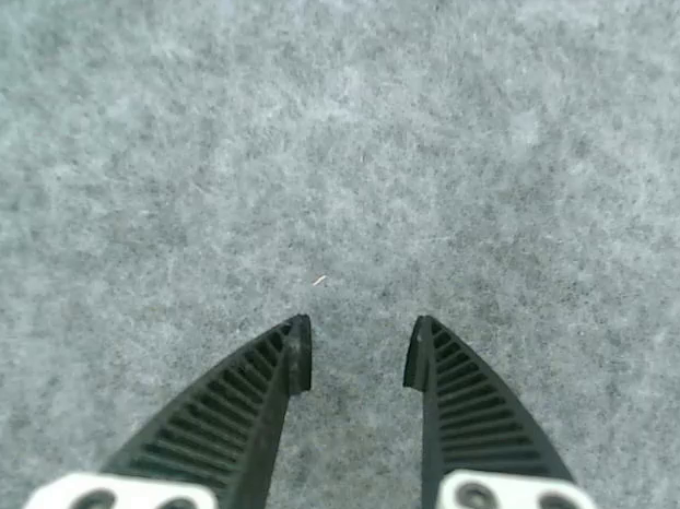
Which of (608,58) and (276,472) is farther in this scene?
(608,58)

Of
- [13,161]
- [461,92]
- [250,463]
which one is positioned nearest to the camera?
[250,463]

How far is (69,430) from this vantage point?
4.68 inches

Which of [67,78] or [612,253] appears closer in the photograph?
[67,78]

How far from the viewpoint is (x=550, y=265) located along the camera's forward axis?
0.151 meters

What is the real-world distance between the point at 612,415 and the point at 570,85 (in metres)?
0.103

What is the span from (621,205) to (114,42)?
6.03 inches

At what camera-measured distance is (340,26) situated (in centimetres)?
13.7

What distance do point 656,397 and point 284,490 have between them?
0.119 meters

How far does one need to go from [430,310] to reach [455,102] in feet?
0.200

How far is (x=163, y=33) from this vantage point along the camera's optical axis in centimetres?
12.6

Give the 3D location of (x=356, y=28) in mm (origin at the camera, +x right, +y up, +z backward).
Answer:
(5, 63, -138)

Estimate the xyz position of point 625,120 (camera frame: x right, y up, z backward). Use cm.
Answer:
(9.0, 4.2, -15.8)

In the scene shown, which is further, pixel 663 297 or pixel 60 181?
pixel 663 297

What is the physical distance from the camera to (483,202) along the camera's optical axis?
14.6 centimetres

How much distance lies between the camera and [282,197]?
0.433ft

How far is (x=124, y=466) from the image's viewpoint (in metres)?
0.079

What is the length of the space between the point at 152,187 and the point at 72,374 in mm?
49

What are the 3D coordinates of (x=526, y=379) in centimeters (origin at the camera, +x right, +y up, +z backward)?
(5.5, -3.7, -14.8)

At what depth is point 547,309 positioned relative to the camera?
0.493ft

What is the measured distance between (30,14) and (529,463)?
0.145 metres

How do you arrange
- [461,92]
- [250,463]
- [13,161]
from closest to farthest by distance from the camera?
[250,463] < [13,161] < [461,92]

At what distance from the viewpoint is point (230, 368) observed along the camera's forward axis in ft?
0.336
